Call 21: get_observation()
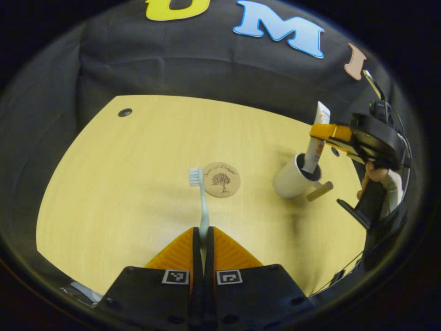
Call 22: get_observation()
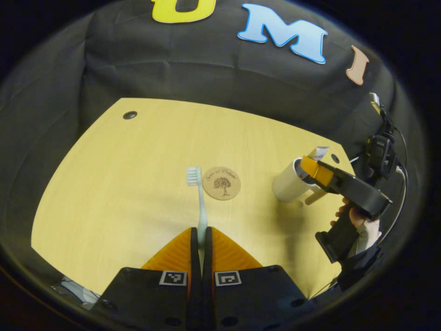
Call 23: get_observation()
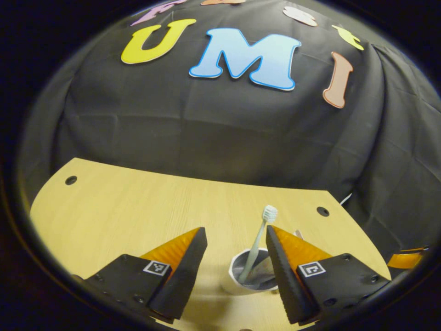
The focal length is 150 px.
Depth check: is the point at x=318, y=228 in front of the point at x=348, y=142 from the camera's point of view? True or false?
True
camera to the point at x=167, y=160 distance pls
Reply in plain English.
The point at x=167, y=160 sits 60.3 centimeters from the camera.
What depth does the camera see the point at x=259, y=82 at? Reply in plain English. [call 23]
The camera sees the point at x=259, y=82 at a depth of 46.2 centimeters.
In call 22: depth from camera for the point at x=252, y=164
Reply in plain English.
The point at x=252, y=164 is at a depth of 51.4 centimeters.
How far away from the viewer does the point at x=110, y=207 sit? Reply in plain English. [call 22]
In camera coordinates, the point at x=110, y=207 has a depth of 32.8 centimeters.
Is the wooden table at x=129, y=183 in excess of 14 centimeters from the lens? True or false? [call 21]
True
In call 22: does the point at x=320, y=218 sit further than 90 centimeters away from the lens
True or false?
False
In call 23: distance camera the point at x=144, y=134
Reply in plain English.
The point at x=144, y=134 appears at a camera distance of 54.8 centimeters.
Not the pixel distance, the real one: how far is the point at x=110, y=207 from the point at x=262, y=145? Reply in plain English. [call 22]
Measured point to point, the point at x=110, y=207 and the point at x=262, y=145 are 58.8 centimeters apart.
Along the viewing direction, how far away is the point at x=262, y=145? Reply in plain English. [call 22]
From where the picture was taken, the point at x=262, y=145 is about 58.3 centimeters away.
